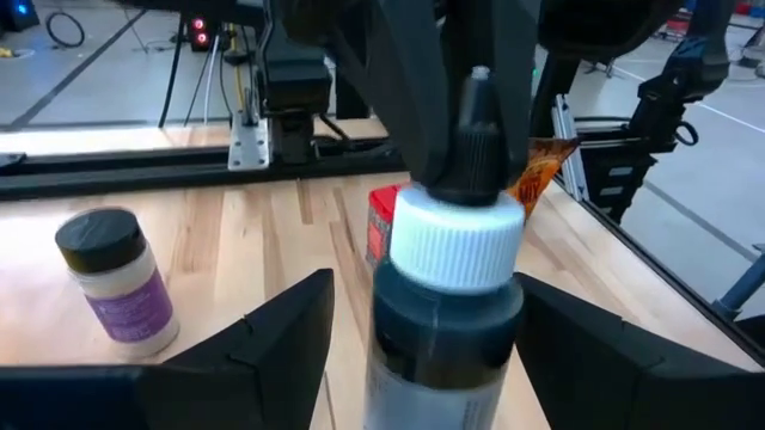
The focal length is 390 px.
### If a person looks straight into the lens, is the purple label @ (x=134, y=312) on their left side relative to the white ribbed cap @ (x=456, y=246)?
no

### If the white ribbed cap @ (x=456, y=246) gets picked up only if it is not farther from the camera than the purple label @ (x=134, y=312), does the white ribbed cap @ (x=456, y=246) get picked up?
yes

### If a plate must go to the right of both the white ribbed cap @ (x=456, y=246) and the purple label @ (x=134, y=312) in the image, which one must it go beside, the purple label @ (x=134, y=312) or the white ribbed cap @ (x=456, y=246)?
the white ribbed cap

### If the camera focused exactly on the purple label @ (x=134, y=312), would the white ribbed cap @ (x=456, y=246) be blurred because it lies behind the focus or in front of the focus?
in front of the focus

